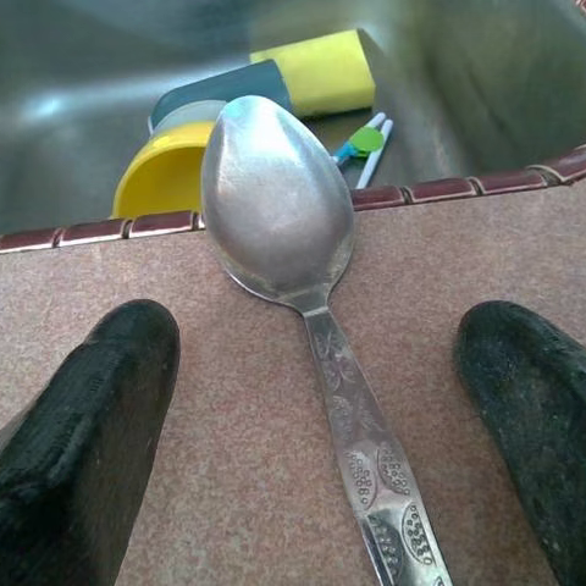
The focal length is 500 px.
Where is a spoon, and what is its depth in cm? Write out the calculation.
Pixel: (277, 204)
Edge pixels: (248, 97), (365, 544)
Size in pixels = √((365 - 248)² + (544 - 97)²) = 462 px
Actual size ≈ 10.0 cm
Distance = focal length · actual size / size in pixels = 500 · 10.0 / 462 = 10.8 cm
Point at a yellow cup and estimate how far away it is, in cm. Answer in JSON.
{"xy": [160, 182], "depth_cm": 25.9}
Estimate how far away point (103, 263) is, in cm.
12.6
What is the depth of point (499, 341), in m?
0.088
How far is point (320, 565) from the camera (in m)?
0.083
